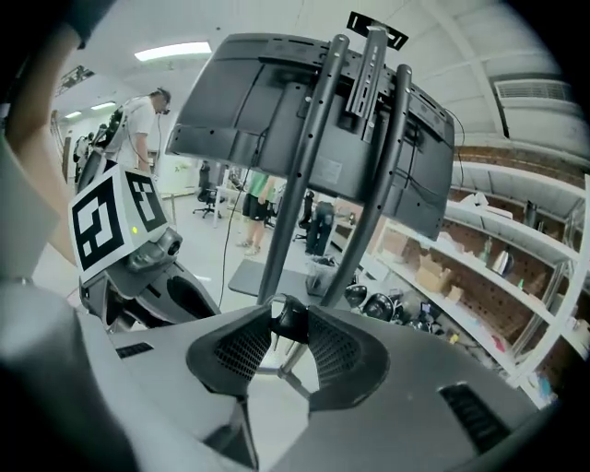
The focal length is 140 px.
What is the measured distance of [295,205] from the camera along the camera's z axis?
13.01 inches

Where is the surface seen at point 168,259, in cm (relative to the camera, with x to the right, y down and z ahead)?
(-13.1, 2.1, 11.9)

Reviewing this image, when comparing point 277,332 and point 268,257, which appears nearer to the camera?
point 277,332

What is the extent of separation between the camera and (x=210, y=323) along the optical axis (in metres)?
0.07

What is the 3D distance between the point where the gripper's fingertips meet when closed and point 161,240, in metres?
0.14

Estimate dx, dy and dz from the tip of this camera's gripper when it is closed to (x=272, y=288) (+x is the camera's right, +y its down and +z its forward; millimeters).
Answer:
(-51, 93, 297)

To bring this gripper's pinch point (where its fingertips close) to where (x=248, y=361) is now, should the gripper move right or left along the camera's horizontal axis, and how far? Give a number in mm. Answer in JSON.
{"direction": "left", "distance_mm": 22}

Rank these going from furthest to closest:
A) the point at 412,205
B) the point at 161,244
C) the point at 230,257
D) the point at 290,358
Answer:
the point at 230,257
the point at 290,358
the point at 412,205
the point at 161,244

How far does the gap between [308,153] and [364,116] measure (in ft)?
0.69

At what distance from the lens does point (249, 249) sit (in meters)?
2.05

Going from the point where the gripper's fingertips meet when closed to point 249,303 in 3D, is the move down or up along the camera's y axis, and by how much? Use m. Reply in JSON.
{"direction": "down", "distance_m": 0.505}

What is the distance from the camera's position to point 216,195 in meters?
2.77

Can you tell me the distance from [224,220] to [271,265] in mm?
2895

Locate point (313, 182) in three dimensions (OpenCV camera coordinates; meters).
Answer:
(0.061, -0.156, 0.368)

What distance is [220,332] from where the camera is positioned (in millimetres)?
61

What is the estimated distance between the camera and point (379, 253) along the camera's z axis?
5.440ft

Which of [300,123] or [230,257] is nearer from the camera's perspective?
[300,123]

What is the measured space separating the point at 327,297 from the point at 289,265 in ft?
5.14

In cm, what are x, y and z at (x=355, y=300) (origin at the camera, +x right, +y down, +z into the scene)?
(62.3, 60.5, 123.6)

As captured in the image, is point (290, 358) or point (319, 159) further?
point (290, 358)

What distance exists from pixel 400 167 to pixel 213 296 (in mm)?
1441

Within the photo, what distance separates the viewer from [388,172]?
283mm

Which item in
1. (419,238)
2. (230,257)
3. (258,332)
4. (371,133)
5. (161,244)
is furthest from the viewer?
(230,257)

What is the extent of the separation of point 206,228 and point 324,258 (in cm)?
206.3

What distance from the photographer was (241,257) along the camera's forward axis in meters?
1.76

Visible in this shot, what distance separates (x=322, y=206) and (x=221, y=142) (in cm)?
205.2

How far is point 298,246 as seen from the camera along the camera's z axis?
9.100ft
